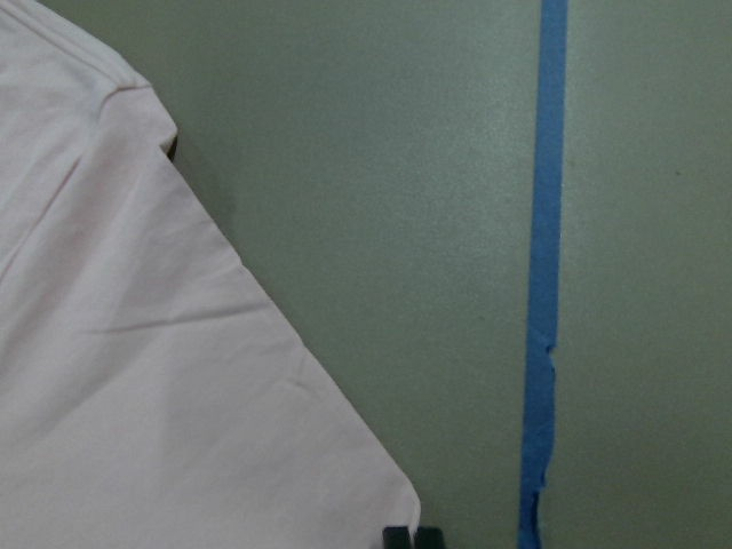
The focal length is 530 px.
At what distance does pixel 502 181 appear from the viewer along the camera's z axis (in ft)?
0.635

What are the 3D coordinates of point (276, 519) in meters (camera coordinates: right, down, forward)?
(-0.029, 0.078, 0.168)

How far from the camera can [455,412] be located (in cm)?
17.4

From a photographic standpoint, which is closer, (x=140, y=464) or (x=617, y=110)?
(x=140, y=464)

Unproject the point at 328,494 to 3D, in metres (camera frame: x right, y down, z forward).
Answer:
(-0.012, 0.071, 0.169)

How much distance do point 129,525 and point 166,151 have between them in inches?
5.17

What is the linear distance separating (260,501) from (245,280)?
0.073 meters

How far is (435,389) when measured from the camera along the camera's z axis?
17.6cm

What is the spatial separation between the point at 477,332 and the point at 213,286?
94 mm

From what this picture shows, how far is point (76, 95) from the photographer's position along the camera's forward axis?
207 mm

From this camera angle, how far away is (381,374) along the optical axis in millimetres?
178

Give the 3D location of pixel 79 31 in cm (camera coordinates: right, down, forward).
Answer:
(-11.7, -9.9, 21.5)

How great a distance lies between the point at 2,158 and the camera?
0.202 meters

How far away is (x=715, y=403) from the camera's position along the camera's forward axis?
0.562 ft

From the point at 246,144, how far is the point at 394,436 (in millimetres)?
119

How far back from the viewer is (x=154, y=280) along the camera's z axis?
0.620 ft

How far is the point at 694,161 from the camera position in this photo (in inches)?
7.57

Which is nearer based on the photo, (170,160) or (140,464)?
(140,464)

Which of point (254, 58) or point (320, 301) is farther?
point (254, 58)

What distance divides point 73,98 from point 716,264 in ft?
0.807
